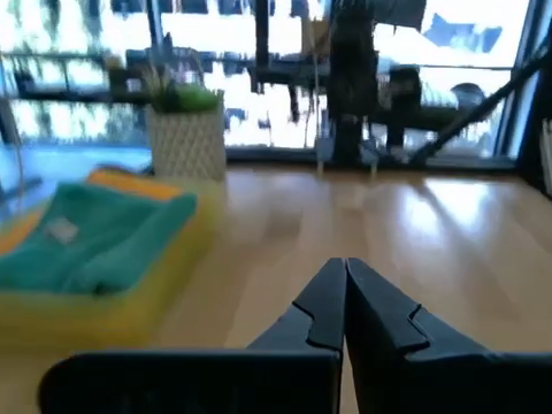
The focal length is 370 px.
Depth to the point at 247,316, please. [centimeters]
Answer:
Close to 37 cm.
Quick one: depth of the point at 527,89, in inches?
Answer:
The depth is 26 in.
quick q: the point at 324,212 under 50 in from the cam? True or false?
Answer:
true
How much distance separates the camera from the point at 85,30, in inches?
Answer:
Looks like 99 in.
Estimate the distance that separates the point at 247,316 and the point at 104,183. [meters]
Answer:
Straight line: 0.24 m.
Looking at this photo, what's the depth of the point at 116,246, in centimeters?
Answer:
Its depth is about 36 cm.
